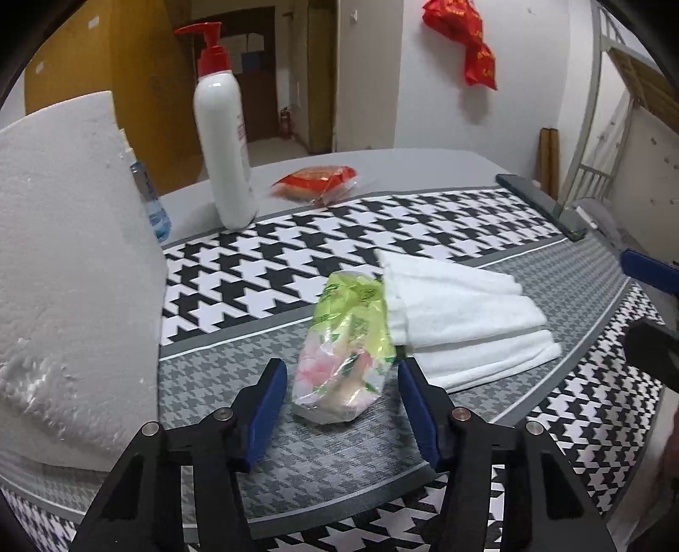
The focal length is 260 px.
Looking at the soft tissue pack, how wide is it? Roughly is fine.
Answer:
I'd say 0.04 m.
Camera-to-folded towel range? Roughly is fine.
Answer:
I'd estimate 0.13 m.
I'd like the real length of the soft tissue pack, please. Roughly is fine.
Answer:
Roughly 0.08 m.
